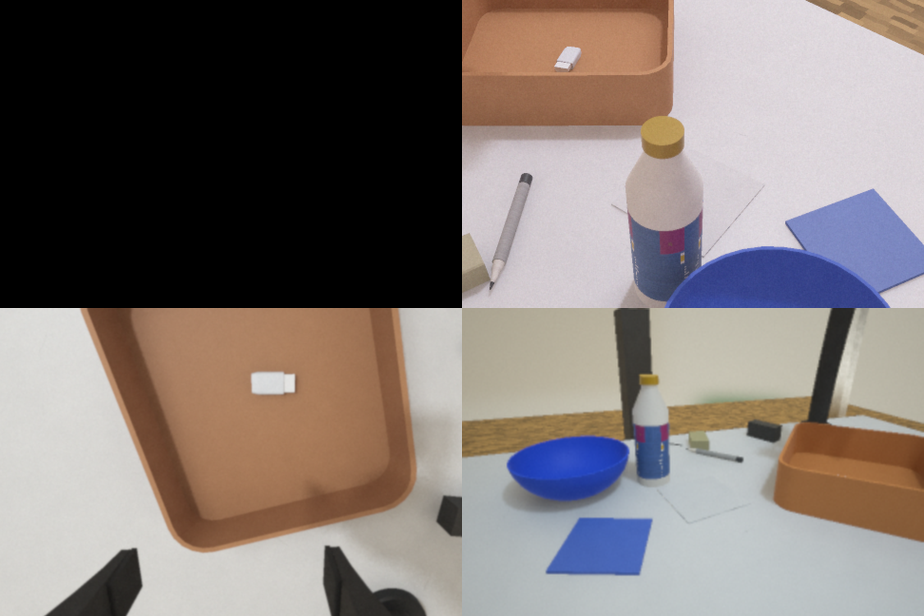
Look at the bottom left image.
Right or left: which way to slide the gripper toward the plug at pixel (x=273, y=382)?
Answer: Hmm, right.
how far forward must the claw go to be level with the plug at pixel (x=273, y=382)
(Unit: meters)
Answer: 0.279 metres more.
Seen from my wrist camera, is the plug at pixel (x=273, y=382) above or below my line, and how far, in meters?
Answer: Moving 0.043 metres up aligns it.
